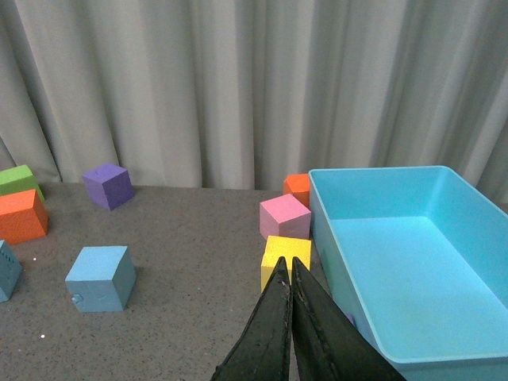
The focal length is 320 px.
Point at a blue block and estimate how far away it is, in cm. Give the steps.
Position in the image: (101, 277)
Edges: (65, 280), (135, 277)
Apparent span = √((135 − 65)² + (280 − 277)²) = 70 px
Actual span ≈ 8.9 cm
Depth = focal length × actual span / apparent span = 320 × 8.9 / 70 = 40.7 cm
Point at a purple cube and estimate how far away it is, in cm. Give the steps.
Position in the image: (108, 186)
Edges: (100, 165), (117, 206)
Apparent span = √((117 − 100)² + (206 − 165)²) = 44 px
Actual span ≈ 8.8 cm
Depth = focal length × actual span / apparent span = 320 × 8.8 / 44 = 64.0 cm
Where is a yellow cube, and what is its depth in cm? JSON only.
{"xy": [279, 246], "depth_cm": 42.1}
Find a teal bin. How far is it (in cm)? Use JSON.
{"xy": [411, 242], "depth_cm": 51.8}
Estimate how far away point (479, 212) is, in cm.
45.5
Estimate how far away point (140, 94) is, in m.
0.575
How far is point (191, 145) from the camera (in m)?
0.633
